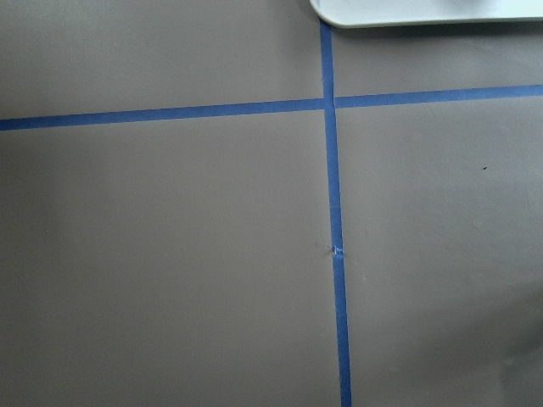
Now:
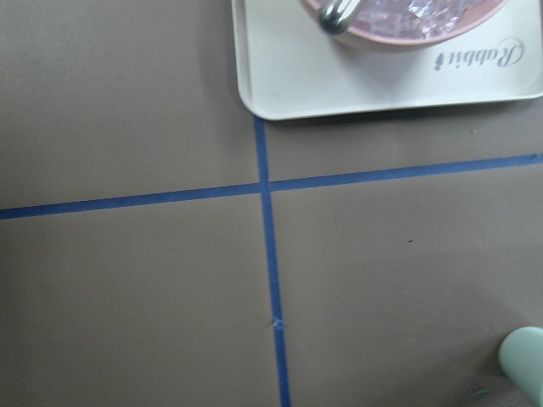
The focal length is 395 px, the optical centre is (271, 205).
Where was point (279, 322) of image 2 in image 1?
[339, 251]
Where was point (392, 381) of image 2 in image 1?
[458, 318]
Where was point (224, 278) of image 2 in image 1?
[281, 201]
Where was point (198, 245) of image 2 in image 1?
[254, 164]
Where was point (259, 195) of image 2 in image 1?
[322, 112]
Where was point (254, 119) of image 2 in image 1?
[321, 27]
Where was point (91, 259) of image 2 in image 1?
[136, 175]
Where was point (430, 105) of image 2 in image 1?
[515, 18]
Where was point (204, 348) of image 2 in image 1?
[256, 276]
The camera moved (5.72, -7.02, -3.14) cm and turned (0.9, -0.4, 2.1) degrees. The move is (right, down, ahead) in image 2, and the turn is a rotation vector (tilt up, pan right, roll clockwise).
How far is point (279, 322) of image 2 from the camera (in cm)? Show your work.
Match in image 1: (339, 251)
Lens distortion: small
Corrected for the turn = (339, 251) rotated by (-0.9, 0.4, -2.1) degrees = (344, 255)
Shift in y = 255 - 322 = -67 px
Pixels from centre = 255 - 205 = 50 px
Depth = (focal length · move down - pixels from centre · move ahead) / shift = (395 · (-7.02) - 50 · (-3.14)) / (-67) = (-2772.9 - (-157)) / (-67) = -2615.9 / (-67) = 39.0 cm
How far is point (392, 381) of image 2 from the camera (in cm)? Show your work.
Match in image 1: (458, 318)
Lens distortion: small
Corrected for the turn = (458, 318) rotated by (-0.9, 0.4, -2.1) degrees = (466, 318)
Shift in x = 466 - 392 = 74 px
Pixels from centre = 466 - 271 = 195 px
Depth = (focal length · move right - pixels from centre · move ahead) / shift = (395 · 5.72 - 195 · (-3.14)) / 74 = (2259.4 - (-612.3)) / 74 = 2871.7 / 74 = 38.8 cm
